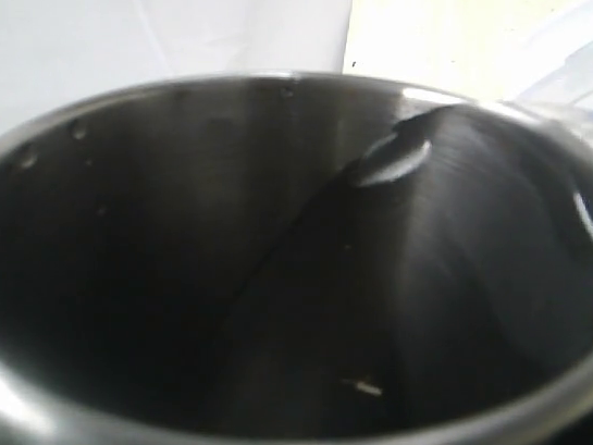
### What distance separates pixel (184, 58) from the camera?
[a] 517 mm
[b] 1433 mm
[c] 861 mm
[a]

### What distance separates pixel (193, 25) from the camera?
[a] 142 mm
[b] 535 mm
[c] 275 mm
[b]

### What distance separates pixel (572, 48) from the camera?
[a] 351 mm
[b] 644 mm
[a]

### What distance separates pixel (576, 29) from the camera?
[a] 354 mm
[b] 79 mm
[c] 37 mm
[d] 167 mm
[a]

